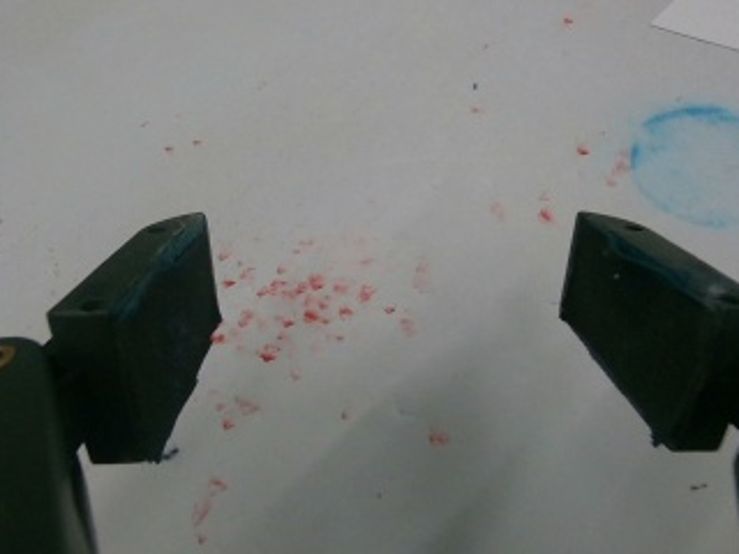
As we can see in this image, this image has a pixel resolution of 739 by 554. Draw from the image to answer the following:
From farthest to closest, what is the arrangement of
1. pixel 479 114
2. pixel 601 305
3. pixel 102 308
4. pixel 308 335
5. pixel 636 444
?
pixel 479 114
pixel 308 335
pixel 636 444
pixel 601 305
pixel 102 308

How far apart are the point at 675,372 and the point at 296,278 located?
10.6 centimetres

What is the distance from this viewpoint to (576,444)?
118 millimetres

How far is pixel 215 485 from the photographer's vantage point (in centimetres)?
12.6

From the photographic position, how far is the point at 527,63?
0.622 ft

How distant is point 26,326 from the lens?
6.41 inches

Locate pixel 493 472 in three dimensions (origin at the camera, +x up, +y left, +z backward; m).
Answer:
(-0.046, -0.029, -0.117)

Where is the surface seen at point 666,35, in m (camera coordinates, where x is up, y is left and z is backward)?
(0.089, -0.110, -0.185)

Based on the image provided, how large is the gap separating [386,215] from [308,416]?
0.07m

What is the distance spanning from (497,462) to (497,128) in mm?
112

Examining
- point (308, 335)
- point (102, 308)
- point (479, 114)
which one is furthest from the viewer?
point (479, 114)

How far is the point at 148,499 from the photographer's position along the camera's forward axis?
0.13 metres

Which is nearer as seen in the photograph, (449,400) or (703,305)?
(703,305)

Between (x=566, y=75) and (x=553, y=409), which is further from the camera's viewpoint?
(x=566, y=75)

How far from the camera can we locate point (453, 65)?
19.6 cm

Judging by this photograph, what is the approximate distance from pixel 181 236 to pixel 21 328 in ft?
0.35

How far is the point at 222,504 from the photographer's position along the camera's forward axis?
0.405 ft

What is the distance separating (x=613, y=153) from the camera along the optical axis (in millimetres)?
160

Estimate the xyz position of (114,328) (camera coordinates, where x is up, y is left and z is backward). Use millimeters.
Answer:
(-7, 36, -71)

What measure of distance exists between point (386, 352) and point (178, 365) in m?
0.06

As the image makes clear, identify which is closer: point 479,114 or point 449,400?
point 449,400

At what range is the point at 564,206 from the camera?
153 millimetres

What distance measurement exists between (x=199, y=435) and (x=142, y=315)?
0.225 ft
